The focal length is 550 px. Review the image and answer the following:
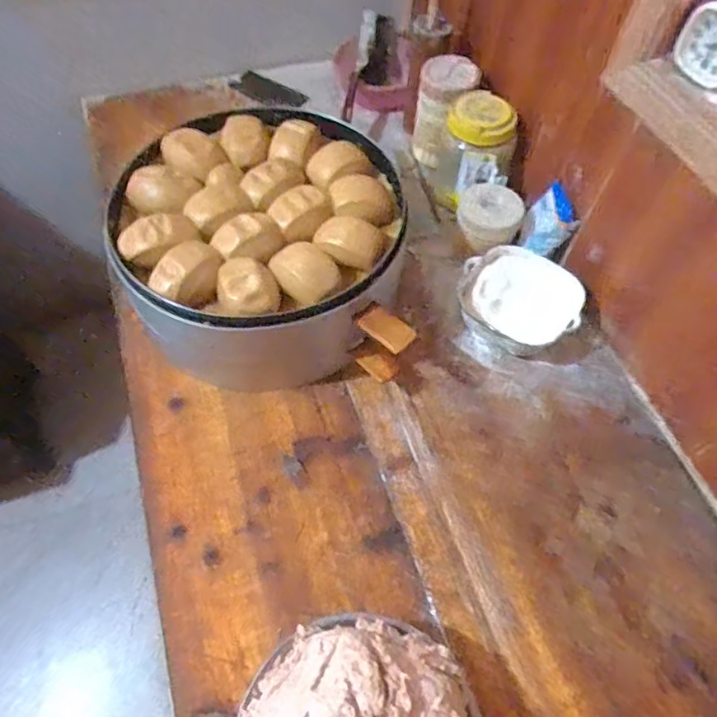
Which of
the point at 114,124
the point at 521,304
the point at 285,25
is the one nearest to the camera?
the point at 521,304

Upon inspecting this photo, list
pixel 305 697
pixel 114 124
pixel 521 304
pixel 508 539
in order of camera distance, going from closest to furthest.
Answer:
1. pixel 305 697
2. pixel 508 539
3. pixel 521 304
4. pixel 114 124

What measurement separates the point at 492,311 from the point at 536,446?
231 millimetres

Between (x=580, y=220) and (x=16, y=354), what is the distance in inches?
33.57

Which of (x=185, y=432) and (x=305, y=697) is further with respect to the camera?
(x=185, y=432)

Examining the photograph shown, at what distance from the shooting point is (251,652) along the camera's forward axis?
27.22 inches

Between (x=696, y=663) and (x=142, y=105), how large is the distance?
1.29 meters

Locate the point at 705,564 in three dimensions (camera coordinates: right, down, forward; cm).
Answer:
(47.3, 28.2, 75.3)

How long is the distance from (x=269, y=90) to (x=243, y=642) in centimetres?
112.4

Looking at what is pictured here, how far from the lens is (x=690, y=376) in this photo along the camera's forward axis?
0.79m

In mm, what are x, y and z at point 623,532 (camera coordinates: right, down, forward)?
(377, 248, 786)

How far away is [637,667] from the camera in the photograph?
27.04 inches

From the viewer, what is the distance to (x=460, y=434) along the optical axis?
33.36 inches

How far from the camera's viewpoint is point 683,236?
74.9 cm

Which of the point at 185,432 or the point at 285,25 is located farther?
the point at 285,25

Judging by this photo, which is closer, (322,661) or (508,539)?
(322,661)

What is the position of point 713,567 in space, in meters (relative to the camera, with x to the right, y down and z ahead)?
(0.482, 0.284, 0.749)

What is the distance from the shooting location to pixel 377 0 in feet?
3.88

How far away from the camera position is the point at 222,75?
3.910 ft

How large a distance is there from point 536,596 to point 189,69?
1157mm

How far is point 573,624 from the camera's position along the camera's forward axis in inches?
28.30

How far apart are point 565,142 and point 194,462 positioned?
79.4 centimetres

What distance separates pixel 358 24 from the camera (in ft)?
4.05
